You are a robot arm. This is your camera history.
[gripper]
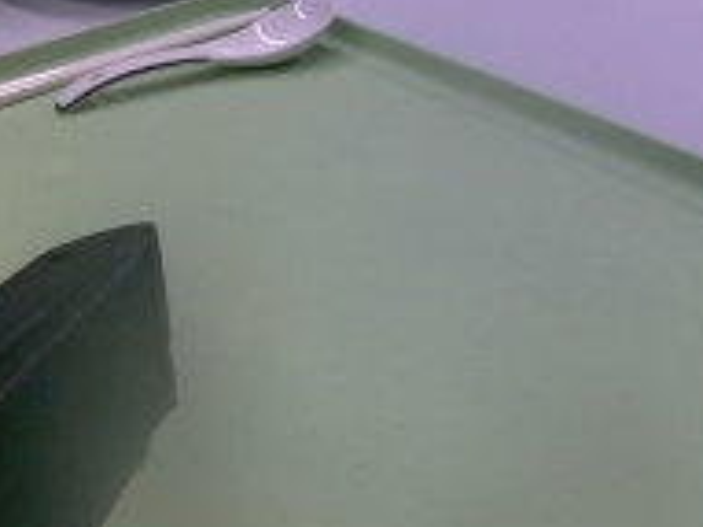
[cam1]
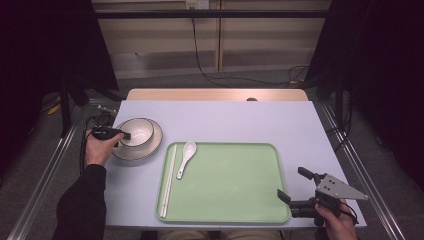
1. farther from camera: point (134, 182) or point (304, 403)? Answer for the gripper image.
point (134, 182)
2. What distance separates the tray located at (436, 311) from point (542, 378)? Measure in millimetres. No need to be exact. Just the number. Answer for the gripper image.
41
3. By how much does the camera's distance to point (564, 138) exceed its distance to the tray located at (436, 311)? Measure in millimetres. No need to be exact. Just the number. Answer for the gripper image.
67
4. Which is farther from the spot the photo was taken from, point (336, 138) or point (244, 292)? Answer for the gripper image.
point (336, 138)
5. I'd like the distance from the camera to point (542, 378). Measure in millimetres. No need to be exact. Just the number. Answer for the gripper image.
222
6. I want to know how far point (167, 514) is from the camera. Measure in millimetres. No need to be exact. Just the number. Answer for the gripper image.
205
